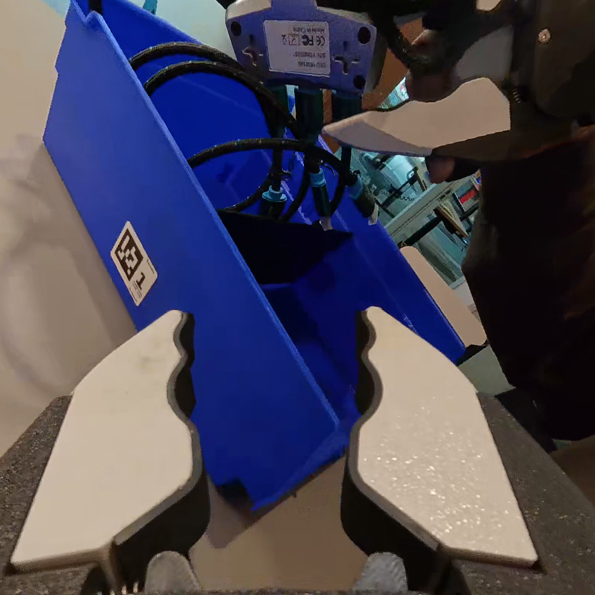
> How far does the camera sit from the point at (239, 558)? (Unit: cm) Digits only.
20.3
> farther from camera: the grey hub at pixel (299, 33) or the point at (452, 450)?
grey hub at pixel (299, 33)
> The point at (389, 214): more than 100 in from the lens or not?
Yes
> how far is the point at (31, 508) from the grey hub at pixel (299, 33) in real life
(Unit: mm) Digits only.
234
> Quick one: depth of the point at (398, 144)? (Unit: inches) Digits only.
8.8
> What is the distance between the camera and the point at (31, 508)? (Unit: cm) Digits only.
6.2
